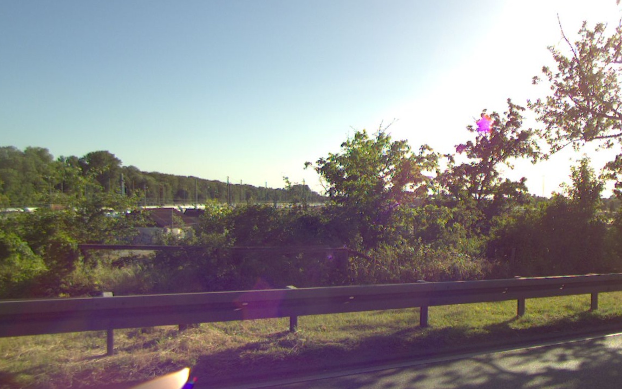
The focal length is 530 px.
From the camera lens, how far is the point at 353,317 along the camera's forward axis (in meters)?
7.33

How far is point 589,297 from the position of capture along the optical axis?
29.9 ft

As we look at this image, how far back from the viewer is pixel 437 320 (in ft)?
24.2

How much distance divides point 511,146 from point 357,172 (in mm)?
9205

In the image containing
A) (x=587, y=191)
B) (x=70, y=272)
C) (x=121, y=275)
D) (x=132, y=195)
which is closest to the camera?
(x=70, y=272)

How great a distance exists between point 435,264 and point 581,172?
21.3 ft

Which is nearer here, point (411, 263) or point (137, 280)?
point (137, 280)

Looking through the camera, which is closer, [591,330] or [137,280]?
[591,330]

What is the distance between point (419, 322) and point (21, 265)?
6238mm

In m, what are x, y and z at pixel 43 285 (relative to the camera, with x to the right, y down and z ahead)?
(-4.01, 1.32, 8.39)

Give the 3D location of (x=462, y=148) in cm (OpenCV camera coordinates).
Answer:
(684, -199, 2360)

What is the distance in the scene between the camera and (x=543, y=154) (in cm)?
1403

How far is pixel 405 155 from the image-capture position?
1337cm

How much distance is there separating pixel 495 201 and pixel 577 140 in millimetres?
7763

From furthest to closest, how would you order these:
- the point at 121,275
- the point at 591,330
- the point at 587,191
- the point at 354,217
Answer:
the point at 587,191 > the point at 354,217 > the point at 121,275 > the point at 591,330

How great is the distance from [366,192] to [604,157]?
1669 cm

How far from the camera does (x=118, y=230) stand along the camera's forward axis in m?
11.1

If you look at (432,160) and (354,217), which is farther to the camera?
(432,160)

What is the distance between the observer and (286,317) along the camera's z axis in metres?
7.18

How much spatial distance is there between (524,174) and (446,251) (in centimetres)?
1073

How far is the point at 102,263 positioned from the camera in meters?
11.3

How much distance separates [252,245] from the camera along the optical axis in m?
10.2

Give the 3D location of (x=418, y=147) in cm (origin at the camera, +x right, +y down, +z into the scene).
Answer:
(274, -113, 1332)
